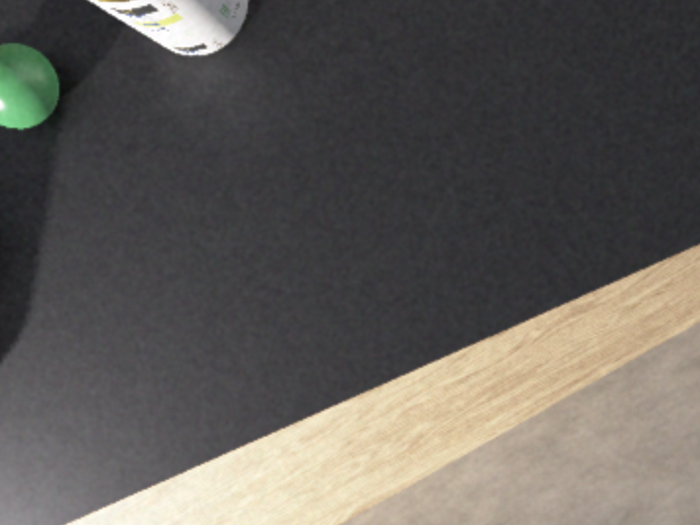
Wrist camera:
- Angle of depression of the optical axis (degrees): 84
